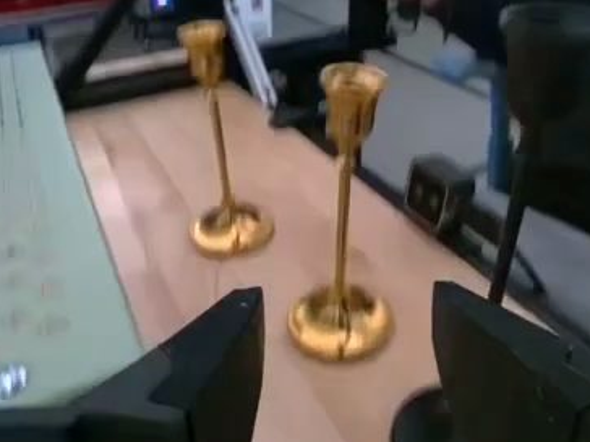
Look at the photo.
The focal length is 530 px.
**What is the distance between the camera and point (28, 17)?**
Approx. 3832 mm

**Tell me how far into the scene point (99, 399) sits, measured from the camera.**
Approx. 62 mm

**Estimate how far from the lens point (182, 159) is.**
Approx. 540 mm

